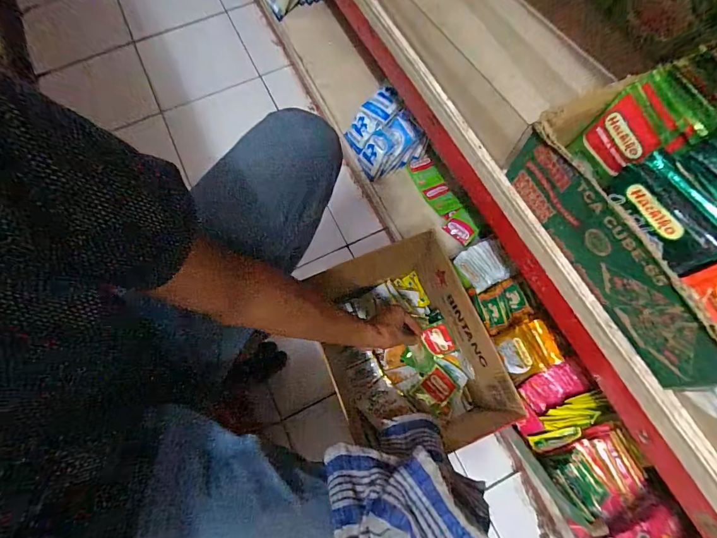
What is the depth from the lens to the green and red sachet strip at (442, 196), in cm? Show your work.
Edge pixels: (416, 160), (470, 244)
True size across the view ~ 22.5 cm
Size in pixels = sqrt((470 - 416)**2 + (244 - 160)**2) = 100 px
Focal length ~ 370 px
Depth = focal length * true size / size in pixels = 370 * 22.5 / 100 = 83.2 cm
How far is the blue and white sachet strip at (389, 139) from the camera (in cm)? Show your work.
Edge pixels: (365, 101), (405, 166)
True size across the view ~ 18.4 cm
Size in pixels = sqrt((405 - 365)**2 + (166 - 101)**2) = 76 px
Depth = focal length * true size / size in pixels = 370 * 18.4 / 76 = 89.6 cm
